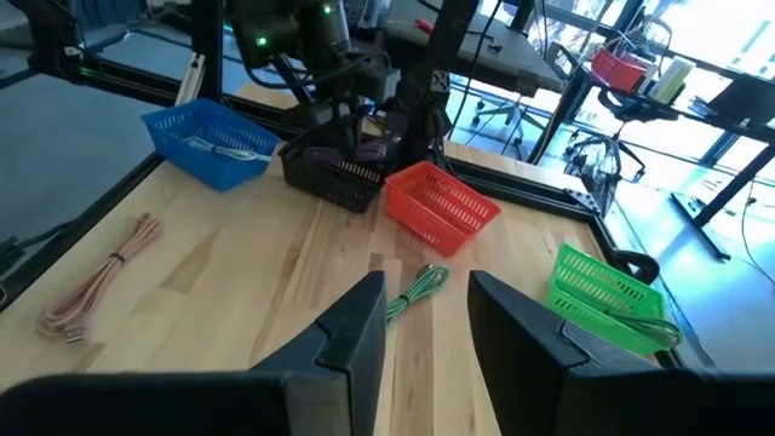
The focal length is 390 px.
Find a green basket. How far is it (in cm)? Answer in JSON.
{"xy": [590, 290], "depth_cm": 58.1}
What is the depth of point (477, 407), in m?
0.405
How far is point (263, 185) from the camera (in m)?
0.580
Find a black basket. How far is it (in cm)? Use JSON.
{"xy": [345, 182], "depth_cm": 56.0}
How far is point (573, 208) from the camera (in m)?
0.752
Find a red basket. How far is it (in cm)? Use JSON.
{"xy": [424, 187], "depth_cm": 66.1}
